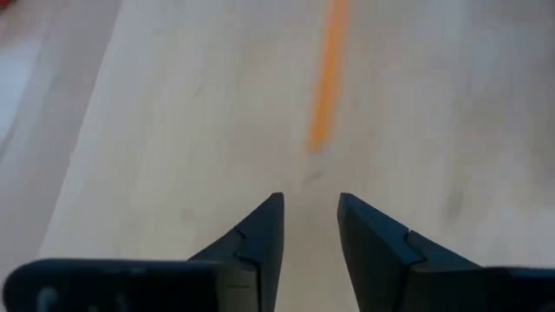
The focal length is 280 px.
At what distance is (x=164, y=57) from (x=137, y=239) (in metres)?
0.124

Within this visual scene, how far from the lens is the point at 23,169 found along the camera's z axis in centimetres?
18.3

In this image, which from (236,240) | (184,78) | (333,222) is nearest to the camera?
(236,240)

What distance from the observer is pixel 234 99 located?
0.620ft

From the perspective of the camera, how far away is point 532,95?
18.3 centimetres

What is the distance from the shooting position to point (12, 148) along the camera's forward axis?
0.186m

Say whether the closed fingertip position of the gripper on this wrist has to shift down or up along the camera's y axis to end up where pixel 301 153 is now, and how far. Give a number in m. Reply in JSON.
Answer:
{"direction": "up", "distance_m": 0.022}

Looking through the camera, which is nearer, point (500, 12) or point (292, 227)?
point (292, 227)

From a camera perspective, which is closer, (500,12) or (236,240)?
(236,240)

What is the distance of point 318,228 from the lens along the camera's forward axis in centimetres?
17.0

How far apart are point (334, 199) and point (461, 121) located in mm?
98

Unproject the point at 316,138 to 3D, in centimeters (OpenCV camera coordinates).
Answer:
(2.3, -1.3, 18.2)

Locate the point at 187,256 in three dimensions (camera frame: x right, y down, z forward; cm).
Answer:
(-5.6, 5.9, 16.9)

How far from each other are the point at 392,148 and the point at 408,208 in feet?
0.126

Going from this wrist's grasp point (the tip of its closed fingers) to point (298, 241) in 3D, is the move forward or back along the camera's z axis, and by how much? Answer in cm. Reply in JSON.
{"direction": "forward", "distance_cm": 5.9}

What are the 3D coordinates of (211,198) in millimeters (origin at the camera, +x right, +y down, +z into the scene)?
(-43, 25, 175)

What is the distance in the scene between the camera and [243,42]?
19.7 cm

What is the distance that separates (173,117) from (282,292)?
0.131 m

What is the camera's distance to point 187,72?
7.64 inches

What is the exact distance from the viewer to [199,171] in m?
0.179

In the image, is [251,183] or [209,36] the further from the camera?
[209,36]

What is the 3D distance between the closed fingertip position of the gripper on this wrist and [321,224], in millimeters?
66

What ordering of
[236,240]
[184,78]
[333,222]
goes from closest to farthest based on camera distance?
1. [236,240]
2. [333,222]
3. [184,78]

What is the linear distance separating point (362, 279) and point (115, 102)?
0.190 metres

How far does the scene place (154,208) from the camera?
17.5 cm

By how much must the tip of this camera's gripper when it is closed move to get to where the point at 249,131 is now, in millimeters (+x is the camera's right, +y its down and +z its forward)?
(-30, -37, 75)

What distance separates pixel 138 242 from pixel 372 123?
0.541 ft
